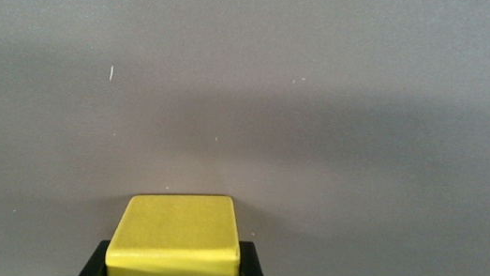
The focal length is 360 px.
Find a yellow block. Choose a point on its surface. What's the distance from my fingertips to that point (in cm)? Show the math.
Where the fingertips would meet: pixel (178, 262), depth: about 16.4 cm
Yellow block: pixel (172, 259), depth: about 12.9 cm
Ahead = object depth - fingertip depth = 12.9 - 16.4 = -3.5 cm
Right of the fingertips: about 0.0 cm
Down from the fingertips: about -1.4 cm
Straight-line distance = sqrt(ahead^2 + right^2 + down^2) = sqrt((-3.5)^2 + 0.0^2 + (-1.4)^2) = 3.8 cm
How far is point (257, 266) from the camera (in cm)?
13.4
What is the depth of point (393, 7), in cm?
15.2
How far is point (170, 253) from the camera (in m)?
0.131
